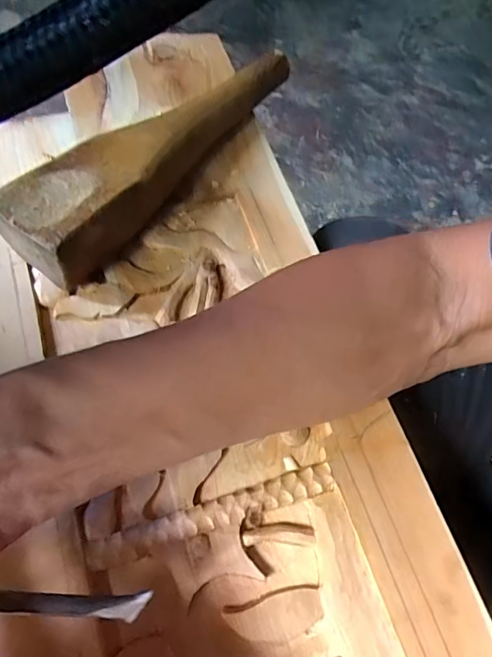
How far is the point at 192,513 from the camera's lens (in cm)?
25.8

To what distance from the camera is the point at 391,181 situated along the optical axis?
114.8 centimetres

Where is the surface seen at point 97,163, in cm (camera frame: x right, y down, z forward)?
(-9.8, -10.8, 30.8)

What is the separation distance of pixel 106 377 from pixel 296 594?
165 mm

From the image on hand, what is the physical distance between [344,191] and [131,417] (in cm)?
102.3

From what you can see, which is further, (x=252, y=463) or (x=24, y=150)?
(x=24, y=150)

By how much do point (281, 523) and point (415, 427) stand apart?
18.9cm

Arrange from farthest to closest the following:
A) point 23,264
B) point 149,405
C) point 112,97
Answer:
point 112,97 → point 23,264 → point 149,405

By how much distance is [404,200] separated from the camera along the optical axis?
3.688 feet

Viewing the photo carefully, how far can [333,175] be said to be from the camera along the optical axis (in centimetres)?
112.4

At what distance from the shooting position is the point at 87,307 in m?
0.309

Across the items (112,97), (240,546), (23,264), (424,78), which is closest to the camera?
(240,546)

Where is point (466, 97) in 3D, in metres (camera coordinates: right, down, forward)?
(0.640, -0.665, 1.348)

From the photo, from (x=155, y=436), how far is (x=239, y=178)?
0.243 metres

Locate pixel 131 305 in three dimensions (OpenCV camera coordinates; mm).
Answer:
(-79, -15, 318)

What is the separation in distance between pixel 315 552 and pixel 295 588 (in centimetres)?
2.3

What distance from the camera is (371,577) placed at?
252 mm

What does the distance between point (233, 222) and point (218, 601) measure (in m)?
0.255

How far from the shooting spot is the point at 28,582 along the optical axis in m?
0.229

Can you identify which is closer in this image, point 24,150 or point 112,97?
point 24,150

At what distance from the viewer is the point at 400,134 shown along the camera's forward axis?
121.7cm

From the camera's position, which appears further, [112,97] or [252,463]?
[112,97]

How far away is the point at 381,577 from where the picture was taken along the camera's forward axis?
0.253 meters
